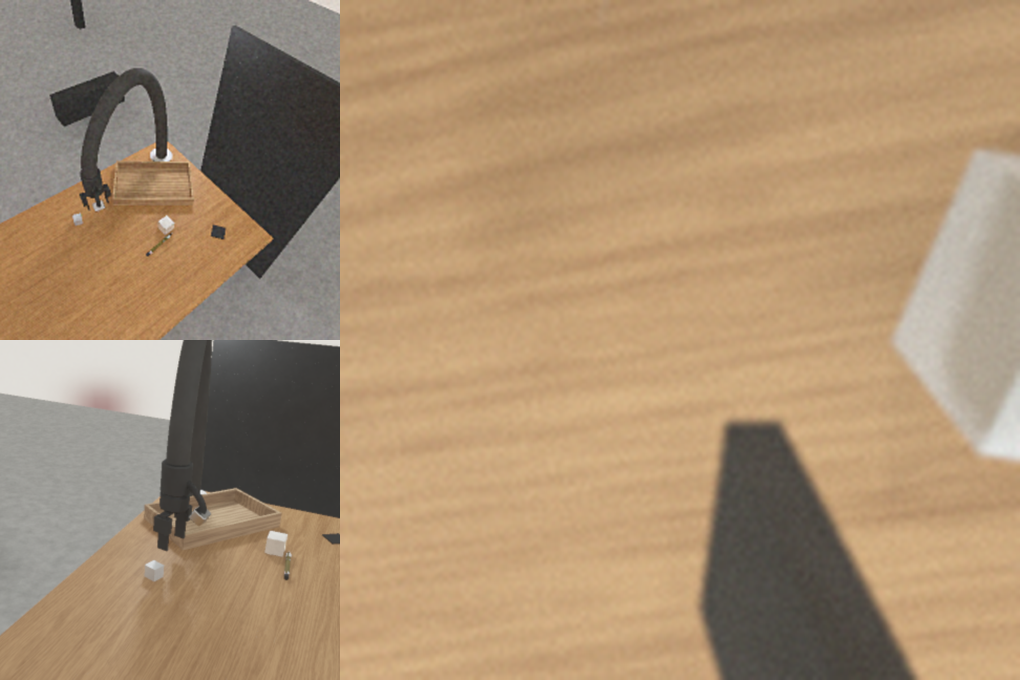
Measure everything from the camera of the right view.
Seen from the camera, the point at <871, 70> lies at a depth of 11.7 cm.
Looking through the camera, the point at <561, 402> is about 13.1 cm away.
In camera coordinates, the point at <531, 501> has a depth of 13.8 cm.
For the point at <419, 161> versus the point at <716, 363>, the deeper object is the point at <716, 363>.
